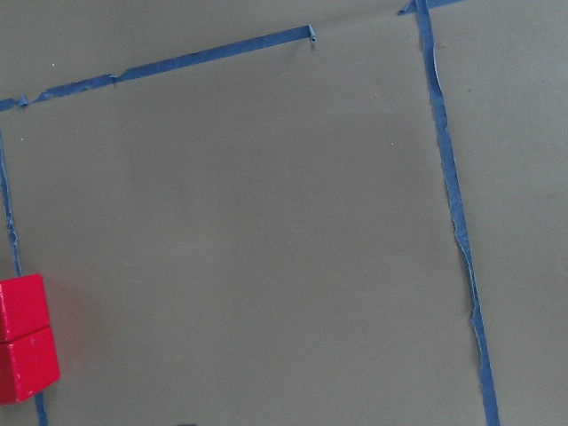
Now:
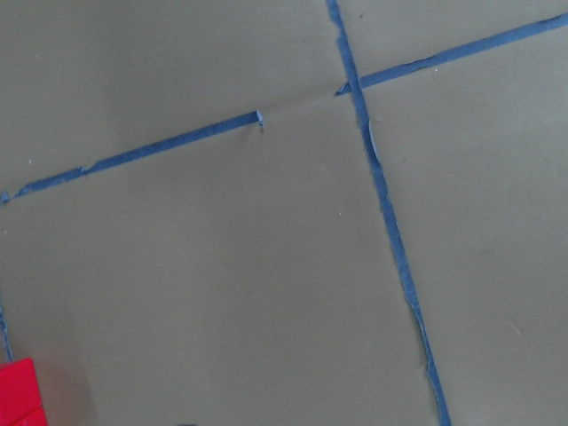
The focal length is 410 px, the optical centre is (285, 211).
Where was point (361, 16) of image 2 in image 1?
out of view
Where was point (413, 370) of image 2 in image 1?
[456, 317]
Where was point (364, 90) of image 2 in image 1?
[431, 10]
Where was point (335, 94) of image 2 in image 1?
[398, 13]
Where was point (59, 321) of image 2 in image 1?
[74, 240]
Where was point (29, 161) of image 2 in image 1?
[53, 64]
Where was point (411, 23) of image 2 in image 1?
out of view
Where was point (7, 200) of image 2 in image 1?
[26, 104]
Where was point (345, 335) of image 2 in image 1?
[386, 274]
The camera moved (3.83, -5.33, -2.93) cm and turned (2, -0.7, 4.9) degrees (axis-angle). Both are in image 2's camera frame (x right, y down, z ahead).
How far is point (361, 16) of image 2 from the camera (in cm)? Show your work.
Same point in image 1: out of view, so can't triangulate
Depth by eye ≈ 36.9 cm
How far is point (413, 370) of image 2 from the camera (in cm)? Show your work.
Same point in image 1: (456, 317)
Lens distortion: small
With the camera's turn undone = (456, 317) rotated by (-2, 0.7, -4.9) degrees = (473, 318)
Disparity in x = 473 − 413 = 60 px
Pixels from centre = 473 − 285 = 188 px
Depth = (focal length × move right − pixels from centre × move ahead) / disparity = (410 × 3.83 − 188 × (-2.93)) / 60 = (1570.3 − (-550.84)) / 60 = 2121.14 / 60 = 35.4 cm
